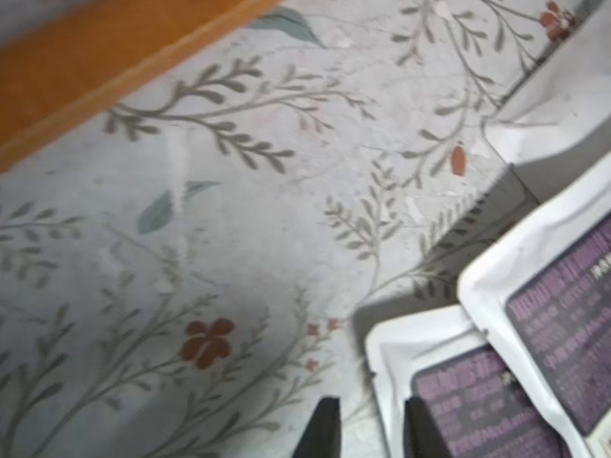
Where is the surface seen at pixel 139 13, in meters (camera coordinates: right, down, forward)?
(-0.040, -0.050, 0.103)

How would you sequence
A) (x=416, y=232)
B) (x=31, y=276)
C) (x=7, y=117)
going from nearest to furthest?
1. (x=7, y=117)
2. (x=31, y=276)
3. (x=416, y=232)

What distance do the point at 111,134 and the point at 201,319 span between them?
56 millimetres

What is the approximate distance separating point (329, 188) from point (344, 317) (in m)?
0.04

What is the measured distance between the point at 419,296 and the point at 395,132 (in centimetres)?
5.5

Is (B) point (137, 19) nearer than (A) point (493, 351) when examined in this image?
Yes

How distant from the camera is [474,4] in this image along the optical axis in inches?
5.87

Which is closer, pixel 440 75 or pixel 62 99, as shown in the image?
pixel 62 99

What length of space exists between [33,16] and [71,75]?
36 millimetres

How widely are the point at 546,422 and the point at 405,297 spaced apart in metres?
0.07

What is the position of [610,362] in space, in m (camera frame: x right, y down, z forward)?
(0.107, 0.044, 0.134)

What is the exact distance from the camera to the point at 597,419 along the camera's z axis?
0.13m

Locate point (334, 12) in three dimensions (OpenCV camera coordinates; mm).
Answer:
(11, -71, 137)

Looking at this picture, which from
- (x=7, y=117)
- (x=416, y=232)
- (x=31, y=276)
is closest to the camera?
(x=7, y=117)

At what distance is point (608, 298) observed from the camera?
0.13 meters

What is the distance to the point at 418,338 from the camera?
5.37 inches

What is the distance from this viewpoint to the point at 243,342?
13.2 cm

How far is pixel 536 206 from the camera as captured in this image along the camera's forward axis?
154 mm

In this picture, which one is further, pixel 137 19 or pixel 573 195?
pixel 573 195

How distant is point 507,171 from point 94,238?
142mm

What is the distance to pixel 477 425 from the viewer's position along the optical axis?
0.14m

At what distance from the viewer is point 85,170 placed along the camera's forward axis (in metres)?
0.12

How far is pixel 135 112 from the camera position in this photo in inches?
4.96
